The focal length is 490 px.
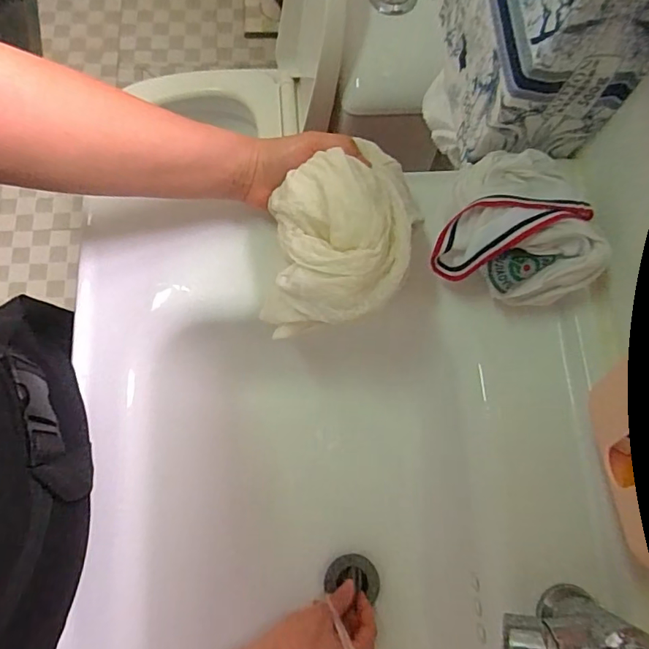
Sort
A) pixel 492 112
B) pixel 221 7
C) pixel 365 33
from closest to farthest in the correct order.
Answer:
pixel 492 112 → pixel 365 33 → pixel 221 7

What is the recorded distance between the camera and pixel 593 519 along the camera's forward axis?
1.421 ft

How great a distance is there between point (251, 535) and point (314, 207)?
356mm

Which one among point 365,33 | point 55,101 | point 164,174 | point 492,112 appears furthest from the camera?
point 365,33

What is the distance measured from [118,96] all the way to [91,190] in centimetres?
7.2

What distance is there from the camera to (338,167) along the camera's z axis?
37.8cm

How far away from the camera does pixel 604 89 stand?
39.5 centimetres

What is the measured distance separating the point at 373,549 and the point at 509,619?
0.19m

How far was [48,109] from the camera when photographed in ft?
1.05

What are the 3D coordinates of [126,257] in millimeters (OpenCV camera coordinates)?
(-193, -65, 477)

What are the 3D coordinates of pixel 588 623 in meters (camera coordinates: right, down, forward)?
(0.185, 0.210, 0.344)

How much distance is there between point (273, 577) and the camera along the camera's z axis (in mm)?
522

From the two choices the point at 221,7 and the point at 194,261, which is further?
the point at 221,7

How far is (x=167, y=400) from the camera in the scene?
0.50 m

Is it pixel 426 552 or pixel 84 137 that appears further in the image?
pixel 426 552

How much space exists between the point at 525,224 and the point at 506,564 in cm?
31.6

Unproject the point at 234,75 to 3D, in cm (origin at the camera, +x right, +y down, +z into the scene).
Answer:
(-19.4, -53.5, 105.5)

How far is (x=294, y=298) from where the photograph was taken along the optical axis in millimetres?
401

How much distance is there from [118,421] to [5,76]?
30.4 cm

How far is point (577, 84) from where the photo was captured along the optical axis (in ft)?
1.28

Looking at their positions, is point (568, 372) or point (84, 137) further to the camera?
point (568, 372)

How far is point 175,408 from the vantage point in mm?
506

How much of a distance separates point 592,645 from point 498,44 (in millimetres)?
465
